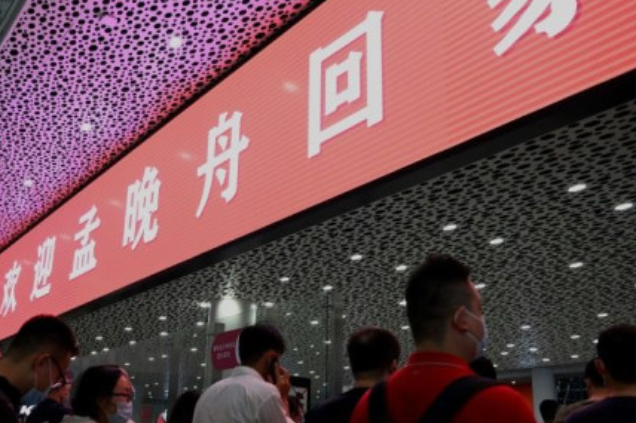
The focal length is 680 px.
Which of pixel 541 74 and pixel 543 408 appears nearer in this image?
pixel 541 74

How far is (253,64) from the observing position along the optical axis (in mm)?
5495

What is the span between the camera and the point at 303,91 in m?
4.74

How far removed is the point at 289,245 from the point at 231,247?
1360 mm

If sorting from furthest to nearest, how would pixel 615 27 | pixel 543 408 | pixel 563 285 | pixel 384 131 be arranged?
pixel 563 285 > pixel 543 408 > pixel 384 131 > pixel 615 27

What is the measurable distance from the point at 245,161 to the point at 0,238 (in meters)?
7.36

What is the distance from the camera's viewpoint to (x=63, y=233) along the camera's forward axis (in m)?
8.66

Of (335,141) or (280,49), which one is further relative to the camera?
(280,49)

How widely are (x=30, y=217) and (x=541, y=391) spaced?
644 inches

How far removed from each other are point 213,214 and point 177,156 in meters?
0.99

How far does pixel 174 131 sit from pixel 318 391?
9.03 ft

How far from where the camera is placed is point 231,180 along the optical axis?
5335 mm

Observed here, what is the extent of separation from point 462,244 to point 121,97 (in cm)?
372

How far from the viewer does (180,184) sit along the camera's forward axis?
6.04 m

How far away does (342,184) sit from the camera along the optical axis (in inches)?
167

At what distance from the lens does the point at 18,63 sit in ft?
19.4

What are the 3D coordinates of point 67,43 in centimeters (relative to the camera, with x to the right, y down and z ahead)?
(-207, -138, 561)

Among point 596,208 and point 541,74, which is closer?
point 541,74

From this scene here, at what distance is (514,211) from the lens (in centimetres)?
606

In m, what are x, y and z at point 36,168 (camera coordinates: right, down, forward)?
(-3.40, -0.52, 8.13)

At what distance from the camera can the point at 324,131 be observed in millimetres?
4462

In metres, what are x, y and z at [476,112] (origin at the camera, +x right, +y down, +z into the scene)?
(0.80, -0.50, 3.47)

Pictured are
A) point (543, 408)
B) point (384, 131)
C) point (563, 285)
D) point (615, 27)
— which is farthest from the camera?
point (563, 285)
